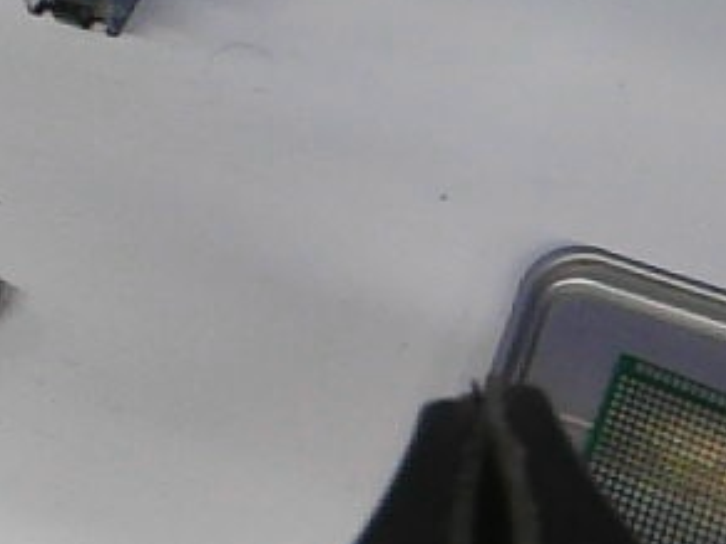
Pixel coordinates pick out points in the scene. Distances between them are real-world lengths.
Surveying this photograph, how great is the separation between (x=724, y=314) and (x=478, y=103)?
0.319 ft

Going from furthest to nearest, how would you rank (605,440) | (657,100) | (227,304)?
(657,100) → (227,304) → (605,440)

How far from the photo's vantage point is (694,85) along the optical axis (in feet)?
1.21

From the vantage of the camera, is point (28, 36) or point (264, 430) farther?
point (28, 36)

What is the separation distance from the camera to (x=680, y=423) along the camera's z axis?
0.32 metres

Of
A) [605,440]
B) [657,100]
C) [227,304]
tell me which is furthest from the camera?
[657,100]

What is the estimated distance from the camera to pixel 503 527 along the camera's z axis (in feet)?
0.30

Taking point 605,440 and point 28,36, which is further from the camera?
point 28,36

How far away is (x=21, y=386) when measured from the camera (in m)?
0.33

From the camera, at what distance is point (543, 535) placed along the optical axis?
8.7 centimetres

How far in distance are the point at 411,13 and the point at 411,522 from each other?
31.0 cm

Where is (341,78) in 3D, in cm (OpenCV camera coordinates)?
(-0.7, -5.9, 37.2)

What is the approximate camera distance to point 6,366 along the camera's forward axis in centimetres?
33.0

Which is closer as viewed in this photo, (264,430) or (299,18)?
(264,430)

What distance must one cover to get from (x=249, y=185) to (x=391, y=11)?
7.6 centimetres

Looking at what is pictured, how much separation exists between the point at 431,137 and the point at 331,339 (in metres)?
0.07

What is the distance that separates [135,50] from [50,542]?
0.15 m

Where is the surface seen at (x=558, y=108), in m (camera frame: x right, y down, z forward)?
(0.059, -0.050, 0.366)

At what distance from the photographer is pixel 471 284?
1.113ft

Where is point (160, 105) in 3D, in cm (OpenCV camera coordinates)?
(-6.0, -5.0, 36.7)

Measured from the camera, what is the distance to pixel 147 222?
13.74 inches

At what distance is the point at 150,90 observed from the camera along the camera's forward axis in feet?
1.21

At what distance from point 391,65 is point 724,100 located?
103 mm
